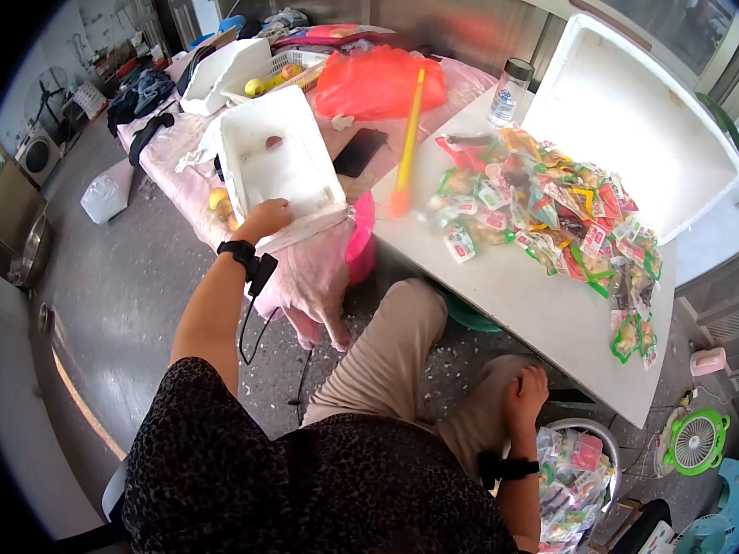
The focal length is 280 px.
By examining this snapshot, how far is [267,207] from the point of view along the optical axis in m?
0.466

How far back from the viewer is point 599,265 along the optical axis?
442mm

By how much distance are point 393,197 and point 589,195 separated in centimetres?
45.1

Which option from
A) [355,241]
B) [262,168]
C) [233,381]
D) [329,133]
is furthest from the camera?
[329,133]

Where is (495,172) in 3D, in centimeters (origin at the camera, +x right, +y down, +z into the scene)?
(22.5, -19.2, 45.2)

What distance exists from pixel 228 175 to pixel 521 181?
59.9 cm

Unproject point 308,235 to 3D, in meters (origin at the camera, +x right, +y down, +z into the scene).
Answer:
(-0.120, -0.081, 0.543)

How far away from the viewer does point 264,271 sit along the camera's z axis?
0.440 meters

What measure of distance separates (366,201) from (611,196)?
1.925 ft

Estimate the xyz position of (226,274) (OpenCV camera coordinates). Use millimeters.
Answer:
(-194, -3, 349)

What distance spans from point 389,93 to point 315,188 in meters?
0.387

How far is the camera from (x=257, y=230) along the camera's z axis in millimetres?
428

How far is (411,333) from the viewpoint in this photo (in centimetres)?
47.3

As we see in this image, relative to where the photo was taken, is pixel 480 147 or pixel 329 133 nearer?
pixel 480 147

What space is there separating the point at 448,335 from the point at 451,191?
1.783 ft

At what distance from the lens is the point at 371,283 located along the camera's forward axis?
884 mm

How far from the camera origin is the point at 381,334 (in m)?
0.476

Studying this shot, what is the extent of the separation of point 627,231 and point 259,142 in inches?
37.36

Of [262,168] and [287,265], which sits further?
[262,168]

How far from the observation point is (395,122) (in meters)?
0.680

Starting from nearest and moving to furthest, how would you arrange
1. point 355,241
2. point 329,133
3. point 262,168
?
point 355,241
point 262,168
point 329,133

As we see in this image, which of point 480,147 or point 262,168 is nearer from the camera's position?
point 480,147

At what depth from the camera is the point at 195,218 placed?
620 millimetres
